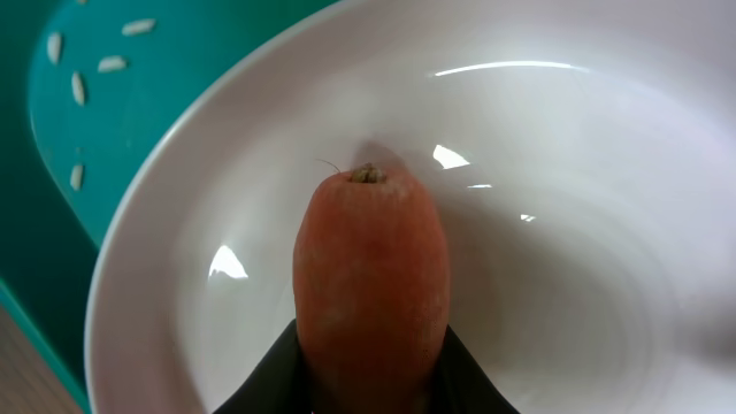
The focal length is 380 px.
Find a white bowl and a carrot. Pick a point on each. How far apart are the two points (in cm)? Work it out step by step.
White bowl: pixel (550, 105), depth ≈ 8.2 cm
Carrot: pixel (372, 262), depth ≈ 6.9 cm
Offset across the image ≈ 5.2 cm
Depth offset = 8.2 - 6.9 = 1.3 cm
Straight-line distance = √(offset across the image² + depth offset²) = √(5.2² + 1.3²) = 5.4 cm
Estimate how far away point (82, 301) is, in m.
0.092
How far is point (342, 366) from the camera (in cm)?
7.2
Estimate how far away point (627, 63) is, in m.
0.080
